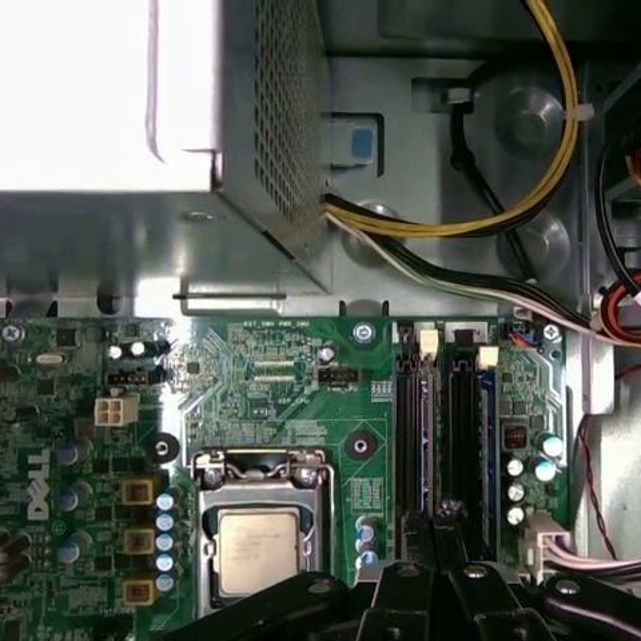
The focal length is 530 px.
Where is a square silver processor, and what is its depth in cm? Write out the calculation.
Pixel: (257, 540)
Edges: (216, 553), (299, 551)
Apparent size = √((299 - 216)² + (553 - 551)²) = 83 px
True size ≈ 3.0 cm
Distance from the camera = focal length · true size / apparent size = 530 · 3.0 / 83 = 19.2 cm
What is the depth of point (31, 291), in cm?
19.3
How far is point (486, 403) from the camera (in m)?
0.186
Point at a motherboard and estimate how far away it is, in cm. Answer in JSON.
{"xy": [170, 466], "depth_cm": 19.8}
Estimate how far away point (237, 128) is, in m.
0.071
